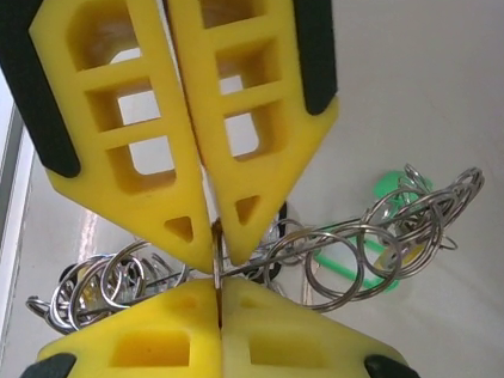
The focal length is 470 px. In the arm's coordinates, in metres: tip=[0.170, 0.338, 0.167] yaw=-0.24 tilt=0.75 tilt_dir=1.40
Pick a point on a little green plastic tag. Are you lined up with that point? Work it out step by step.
Little green plastic tag: pixel (388, 188)
Where the gripper would land if lowered straight down: (237, 285)
Offset right in the picture ≈ 0.080 m
Offset up in the picture ≈ 0.049 m
Picture right, in the arm's axes = (cos(yaw), sin(yaw)) = (cos(-0.24), sin(-0.24)) = (0.971, -0.238)
Picture up, in the arm's axes = (-sin(yaw), cos(yaw)) = (0.238, 0.971)
Move = offset right × picture right + offset up × picture up = 0.080 × (0.971, -0.238) + 0.049 × (0.238, 0.971) = (0.089, 0.029) m
Goal = tip + move = (0.170, 0.338) + (0.089, 0.029) = (0.259, 0.367) m
Length of the move = √(0.089² + 0.029²) = 0.094 m
Lined up (within 0.02 m)? 0.094 ≥ 0.02, so no
